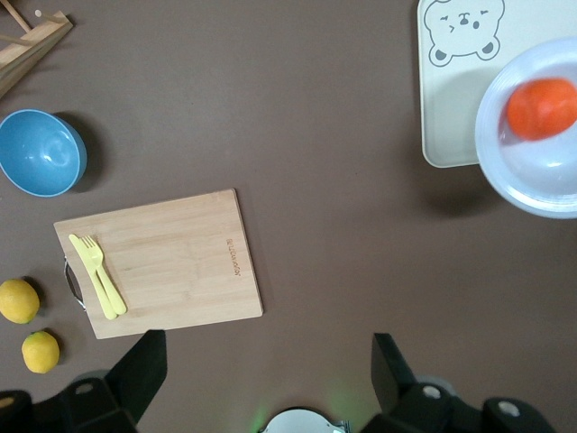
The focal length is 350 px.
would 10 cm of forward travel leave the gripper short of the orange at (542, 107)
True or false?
true
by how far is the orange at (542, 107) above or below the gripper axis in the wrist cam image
up 17.3 cm
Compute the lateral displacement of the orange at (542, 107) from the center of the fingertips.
right 30.6 cm
